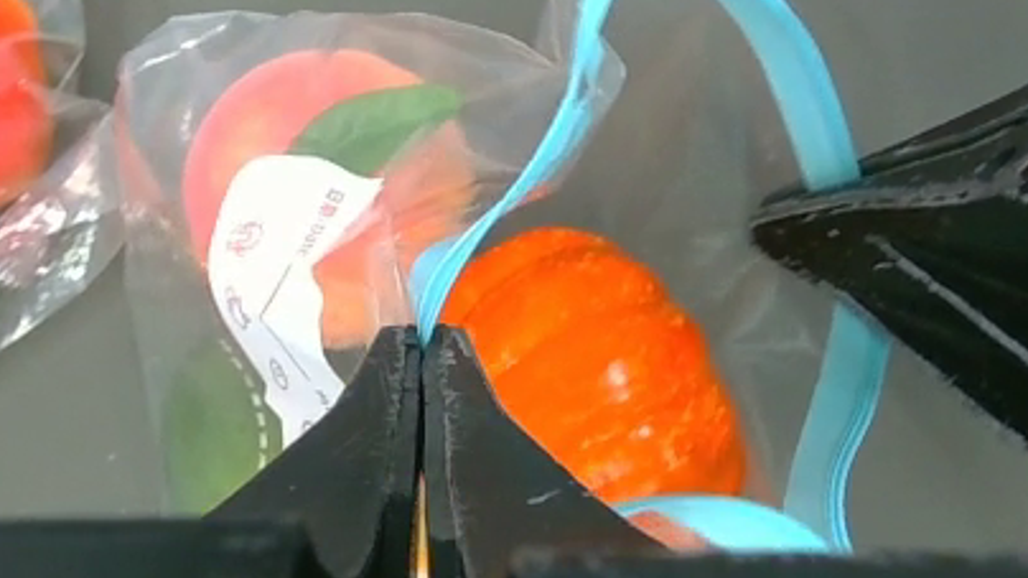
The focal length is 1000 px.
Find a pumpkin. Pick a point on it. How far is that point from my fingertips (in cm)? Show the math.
Where the fingertips would meet: at (424, 351), depth ≈ 14.9 cm
Pumpkin: at (589, 350), depth ≈ 21.3 cm
Ahead = object depth − fingertip depth = 21.3 − 14.9 = 6.4 cm
Right of the fingertips ≈ 3.6 cm
Down from the fingertips ≈ 0.8 cm
Total distance = √(ahead² + right² + down²) = √(6.4² + 3.6² + 0.8²) = 7.4 cm
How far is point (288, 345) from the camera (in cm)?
17.1
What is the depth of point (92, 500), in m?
0.30
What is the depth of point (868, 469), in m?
0.27
